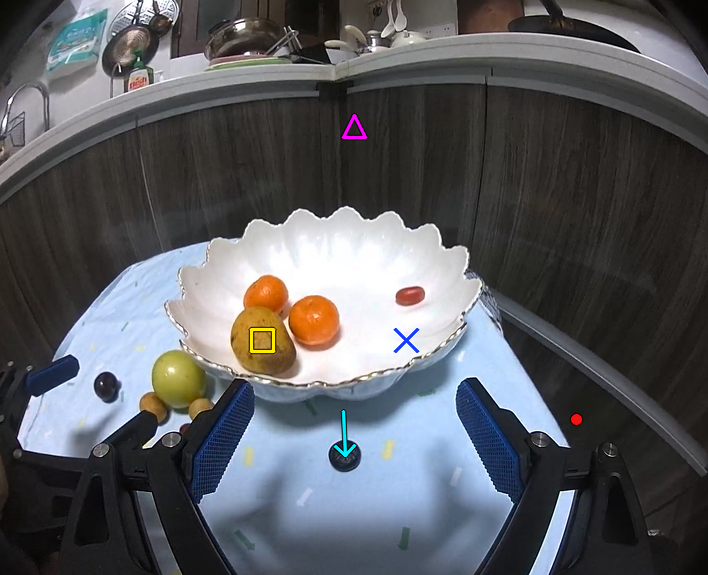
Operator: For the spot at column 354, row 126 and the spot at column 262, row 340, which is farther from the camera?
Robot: spot at column 354, row 126
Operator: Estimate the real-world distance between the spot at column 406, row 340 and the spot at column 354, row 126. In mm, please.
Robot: 513
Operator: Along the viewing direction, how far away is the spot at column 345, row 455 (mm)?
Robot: 156
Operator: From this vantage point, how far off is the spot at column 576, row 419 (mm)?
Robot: 305
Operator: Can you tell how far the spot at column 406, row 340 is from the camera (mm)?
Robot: 241
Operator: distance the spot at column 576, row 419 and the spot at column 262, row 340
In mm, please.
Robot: 470
